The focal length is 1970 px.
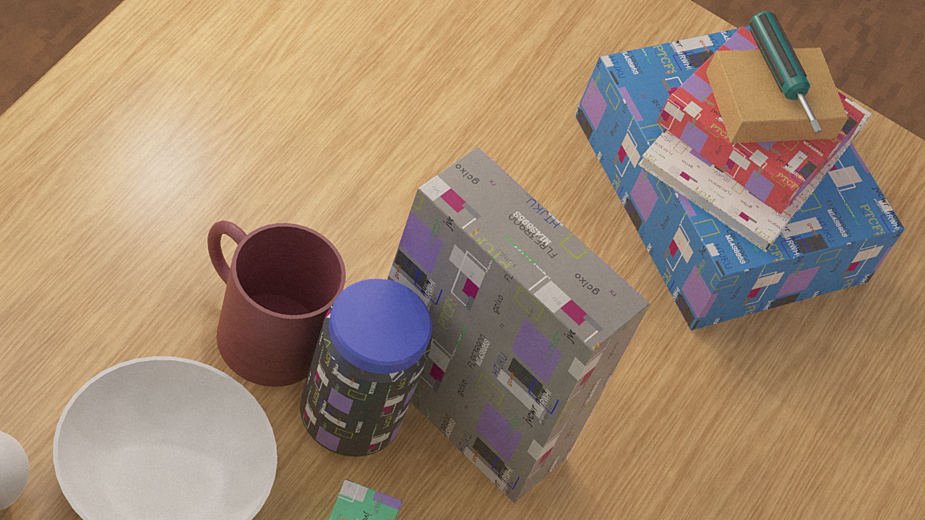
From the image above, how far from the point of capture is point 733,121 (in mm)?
1510

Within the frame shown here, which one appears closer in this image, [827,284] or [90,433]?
[90,433]

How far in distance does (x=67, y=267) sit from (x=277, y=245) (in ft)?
0.539

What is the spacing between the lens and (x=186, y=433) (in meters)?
1.412

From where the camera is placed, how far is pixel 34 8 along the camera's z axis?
2.600 meters

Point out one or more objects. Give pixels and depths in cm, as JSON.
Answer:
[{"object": "screwdriver", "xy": [782, 61], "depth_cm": 151.3}, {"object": "box", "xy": [764, 102], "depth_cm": 151.3}]

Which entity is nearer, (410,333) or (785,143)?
(410,333)

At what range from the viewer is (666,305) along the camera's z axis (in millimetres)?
1573

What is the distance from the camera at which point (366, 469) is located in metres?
1.432

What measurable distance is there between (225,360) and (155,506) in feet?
0.434

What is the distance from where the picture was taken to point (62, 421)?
1.358 metres

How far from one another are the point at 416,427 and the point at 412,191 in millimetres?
216

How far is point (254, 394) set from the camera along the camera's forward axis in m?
1.447

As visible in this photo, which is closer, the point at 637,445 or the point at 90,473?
the point at 90,473

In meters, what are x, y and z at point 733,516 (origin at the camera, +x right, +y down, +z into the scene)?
(0.203, 0.192, 1.477)

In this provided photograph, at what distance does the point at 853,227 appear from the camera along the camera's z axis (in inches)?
61.26

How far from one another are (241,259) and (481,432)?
0.213 meters

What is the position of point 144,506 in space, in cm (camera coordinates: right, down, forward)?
(-22.1, 17.2, 137.3)
